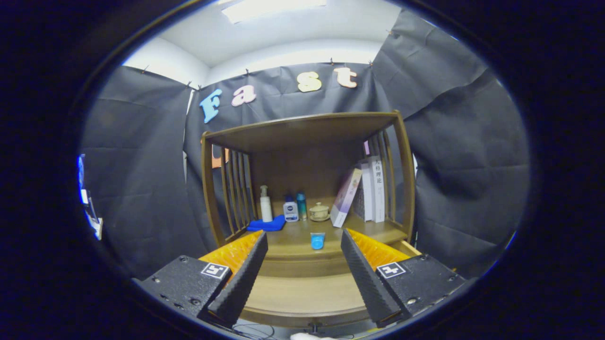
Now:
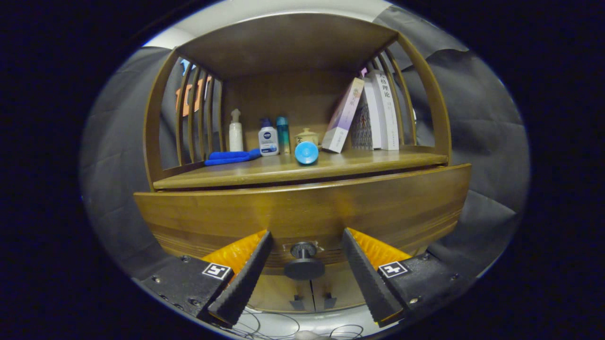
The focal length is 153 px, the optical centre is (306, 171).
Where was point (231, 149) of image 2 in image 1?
[264, 217]
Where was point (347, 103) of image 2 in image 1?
[348, 192]
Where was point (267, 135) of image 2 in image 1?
[290, 208]
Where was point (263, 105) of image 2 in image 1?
[283, 179]
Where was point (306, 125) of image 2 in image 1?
[319, 198]
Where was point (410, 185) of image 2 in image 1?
hidden
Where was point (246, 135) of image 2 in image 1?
[273, 205]
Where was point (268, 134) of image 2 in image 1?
[290, 207]
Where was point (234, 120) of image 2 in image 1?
[263, 193]
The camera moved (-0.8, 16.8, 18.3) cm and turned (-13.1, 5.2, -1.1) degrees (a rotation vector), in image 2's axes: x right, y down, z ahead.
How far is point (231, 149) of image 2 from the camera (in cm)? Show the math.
Match in image 1: (264, 217)
Lens distortion: too large to triangulate
Depth by eye: about 47.9 cm
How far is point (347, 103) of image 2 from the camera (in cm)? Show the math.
Match in image 1: (348, 192)
Lens distortion: too large to triangulate
Depth by eye: about 33.9 cm
